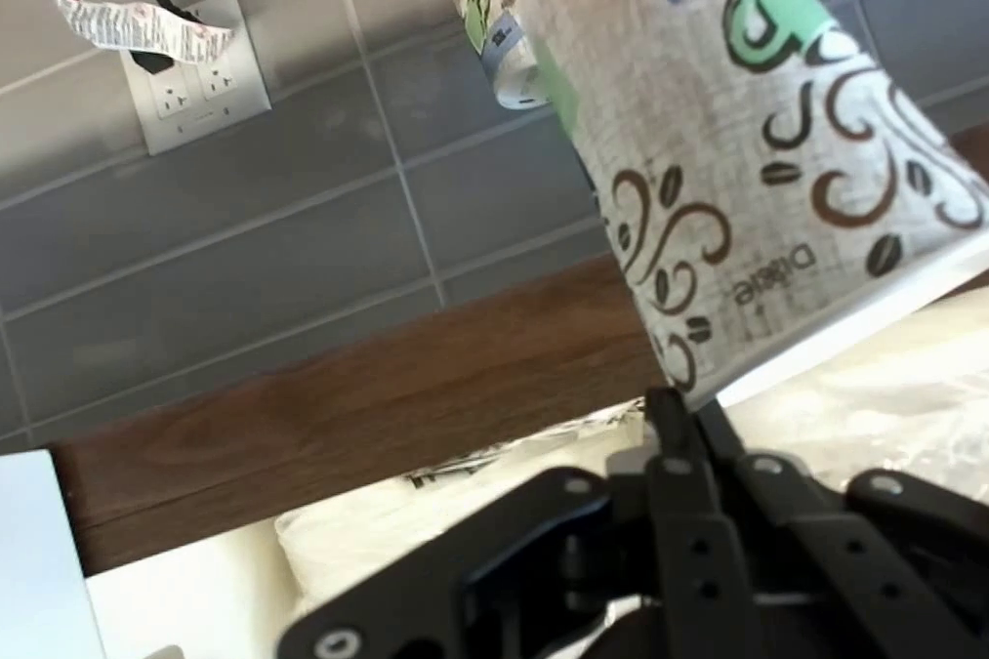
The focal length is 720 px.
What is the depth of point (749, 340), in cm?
12.9
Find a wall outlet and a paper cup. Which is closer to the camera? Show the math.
Wall outlet: pixel (211, 93), depth ~ 64.5 cm
Paper cup: pixel (775, 177), depth ~ 12.7 cm
Depths: 12.7 < 64.5
Closer: paper cup
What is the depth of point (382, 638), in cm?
8.6
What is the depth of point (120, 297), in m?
0.637
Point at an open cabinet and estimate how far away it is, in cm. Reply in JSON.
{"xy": [197, 605], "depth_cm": 35.2}
